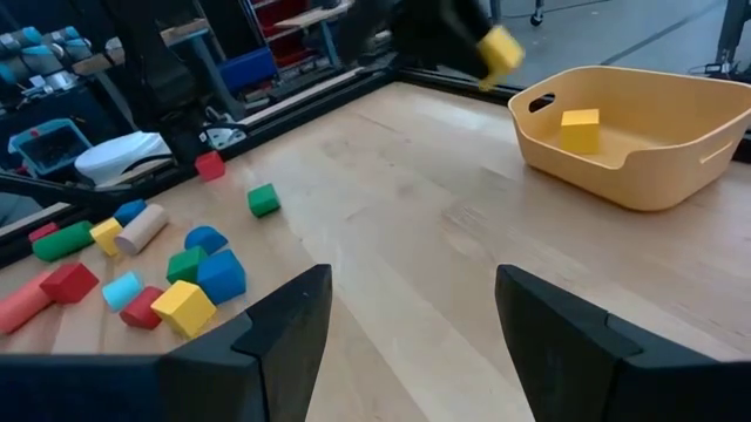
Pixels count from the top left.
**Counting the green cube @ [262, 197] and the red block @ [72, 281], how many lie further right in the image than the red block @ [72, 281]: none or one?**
One

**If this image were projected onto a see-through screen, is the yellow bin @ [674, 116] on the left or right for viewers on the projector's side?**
Right

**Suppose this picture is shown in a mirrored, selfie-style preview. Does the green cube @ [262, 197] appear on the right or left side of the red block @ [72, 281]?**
Left

